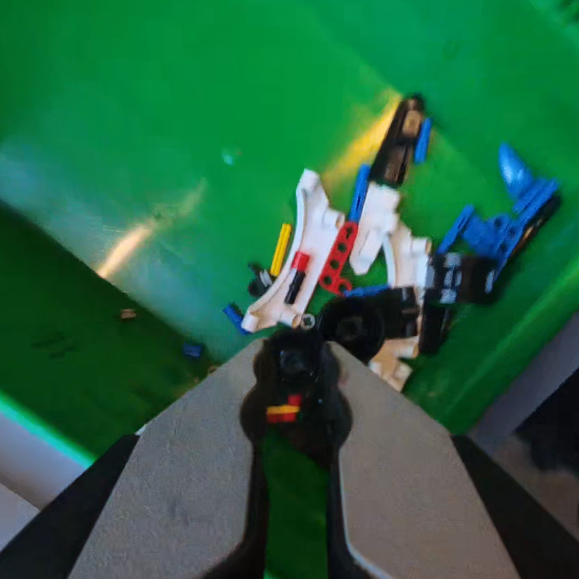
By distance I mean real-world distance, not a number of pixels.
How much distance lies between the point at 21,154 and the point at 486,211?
21.3 cm

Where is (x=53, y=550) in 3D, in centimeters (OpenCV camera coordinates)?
(-3.6, 4.0, 6.5)

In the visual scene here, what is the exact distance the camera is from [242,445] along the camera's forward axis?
0.09m

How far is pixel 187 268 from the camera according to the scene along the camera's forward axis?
231 mm

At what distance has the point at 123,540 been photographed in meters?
0.07

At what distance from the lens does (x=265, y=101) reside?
0.23 meters

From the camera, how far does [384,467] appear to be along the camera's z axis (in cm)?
8.2

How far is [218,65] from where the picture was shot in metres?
0.23

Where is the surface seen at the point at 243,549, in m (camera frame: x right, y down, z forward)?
(-0.007, 0.040, 0.065)

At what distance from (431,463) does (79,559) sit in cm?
6.2

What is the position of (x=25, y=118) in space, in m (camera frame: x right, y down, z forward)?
(-0.114, -0.070, 0.228)

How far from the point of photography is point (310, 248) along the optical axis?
227 millimetres

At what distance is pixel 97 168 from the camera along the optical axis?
0.23m

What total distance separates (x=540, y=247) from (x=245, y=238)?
0.13m

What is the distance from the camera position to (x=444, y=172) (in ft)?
0.77
